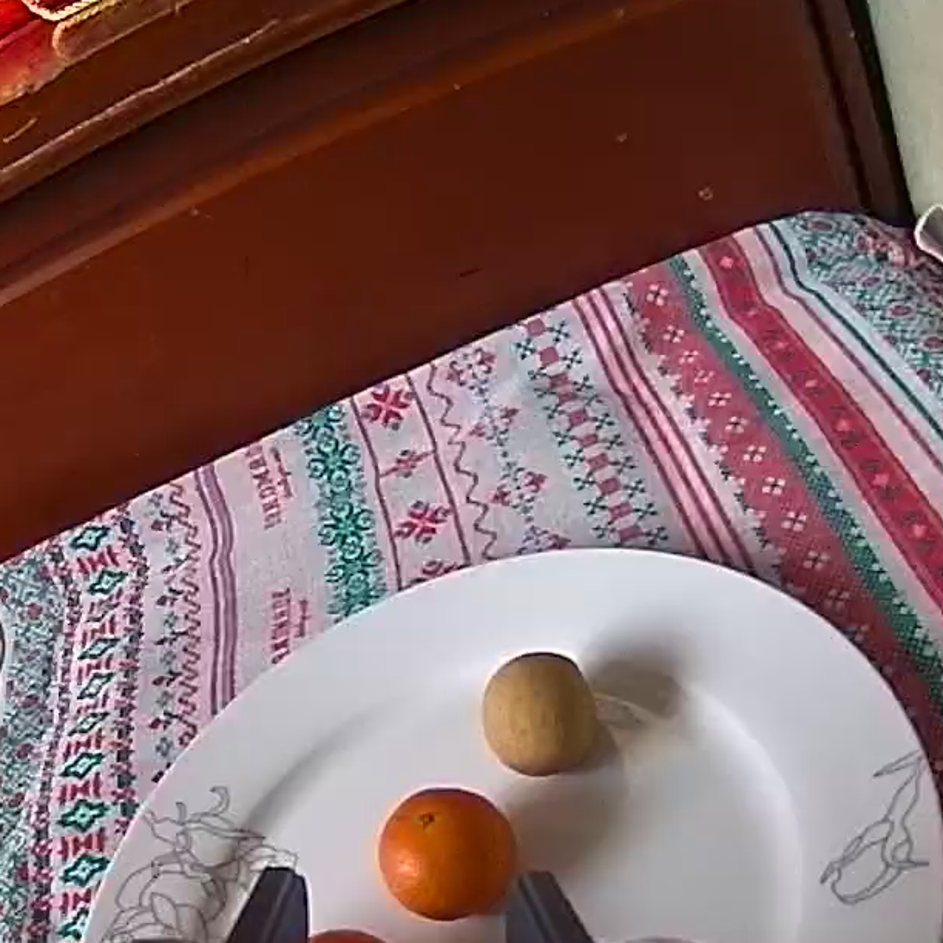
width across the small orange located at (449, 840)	30 millimeters
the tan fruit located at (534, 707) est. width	26 millimeters
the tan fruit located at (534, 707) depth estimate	257 millimeters
